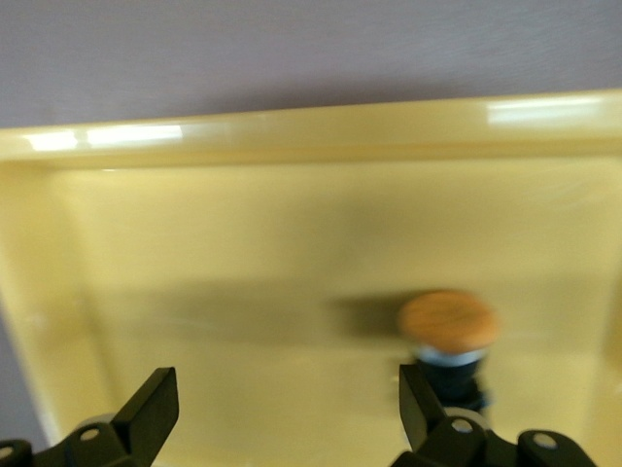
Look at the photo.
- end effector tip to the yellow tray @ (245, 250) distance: 6.6 cm
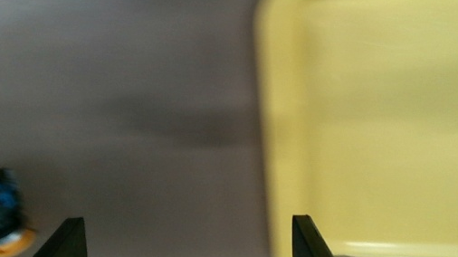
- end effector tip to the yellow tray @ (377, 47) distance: 17.0 cm
